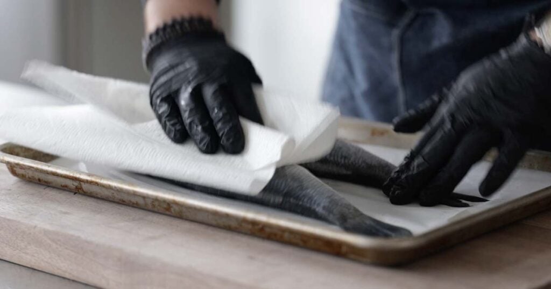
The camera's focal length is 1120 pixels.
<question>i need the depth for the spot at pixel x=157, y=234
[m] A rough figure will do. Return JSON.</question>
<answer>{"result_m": 1.1}</answer>
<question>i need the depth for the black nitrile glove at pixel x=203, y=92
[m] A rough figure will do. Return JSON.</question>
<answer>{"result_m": 1.3}</answer>
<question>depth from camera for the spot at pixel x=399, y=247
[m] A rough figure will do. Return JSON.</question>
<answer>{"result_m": 1.1}</answer>
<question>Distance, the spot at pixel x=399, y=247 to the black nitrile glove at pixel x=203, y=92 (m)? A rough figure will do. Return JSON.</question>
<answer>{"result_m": 0.4}</answer>
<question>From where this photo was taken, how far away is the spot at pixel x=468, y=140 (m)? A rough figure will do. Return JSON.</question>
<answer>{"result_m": 1.2}</answer>
